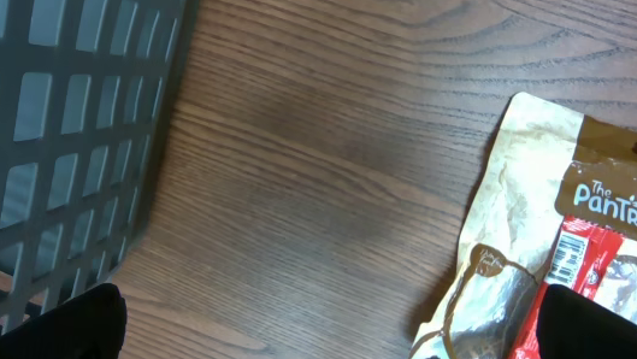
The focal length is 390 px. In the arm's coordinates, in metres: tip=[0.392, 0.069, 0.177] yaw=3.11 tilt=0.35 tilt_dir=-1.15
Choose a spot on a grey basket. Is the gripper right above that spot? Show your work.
Grey basket: at (63, 22)
Going straight down, the gripper lands at: (364, 179)
Gap right in the image ≈ -0.101 m
Gap up in the image ≈ 0.078 m
Image right, in the arm's axes = (cos(yaw), sin(yaw)) = (cos(3.11), sin(3.11)) = (-1.000, 0.032)
Image up, in the arm's axes = (-sin(yaw), cos(yaw)) = (-0.032, -1.000)
Move = gap right * image right + gap up * image up = -0.101 * (-1.000, 0.032) + 0.078 * (-0.032, -1.000) = (0.099, -0.081) m
New position = tip + move = (0.392, 0.069) + (0.099, -0.081) = (0.491, -0.012) m
Distance to move = sqrt(0.099^2 + (-0.081)^2) = 0.128 m
Lined up (within 0.02 m)? 0.128 >= 0.02, so no
